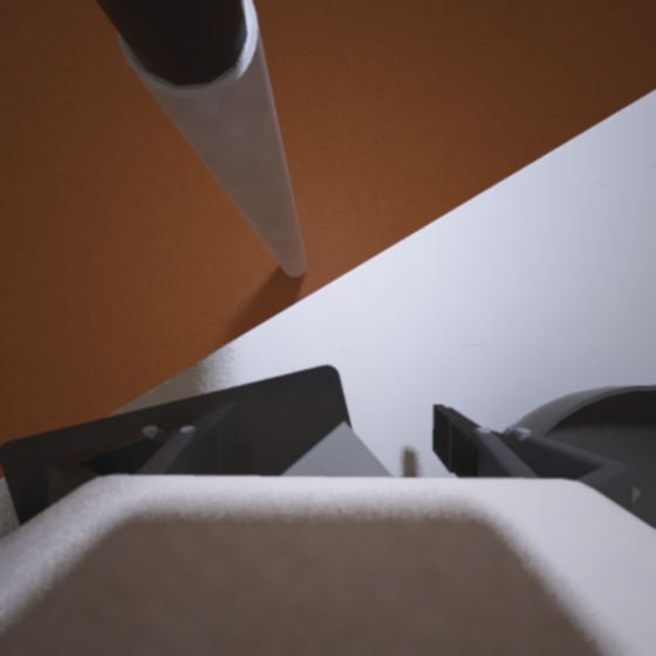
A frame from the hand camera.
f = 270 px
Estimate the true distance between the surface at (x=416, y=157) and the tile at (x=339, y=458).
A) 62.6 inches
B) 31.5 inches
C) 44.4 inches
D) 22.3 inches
C
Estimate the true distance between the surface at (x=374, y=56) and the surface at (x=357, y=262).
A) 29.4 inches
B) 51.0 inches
A
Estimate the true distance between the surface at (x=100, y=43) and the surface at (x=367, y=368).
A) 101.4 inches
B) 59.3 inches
B
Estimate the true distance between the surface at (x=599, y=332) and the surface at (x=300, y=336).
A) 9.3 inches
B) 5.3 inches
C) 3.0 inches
A
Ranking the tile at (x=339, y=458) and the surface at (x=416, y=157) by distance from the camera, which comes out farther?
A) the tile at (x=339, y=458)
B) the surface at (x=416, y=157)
B
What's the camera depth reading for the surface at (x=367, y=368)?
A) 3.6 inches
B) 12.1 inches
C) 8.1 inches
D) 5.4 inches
C
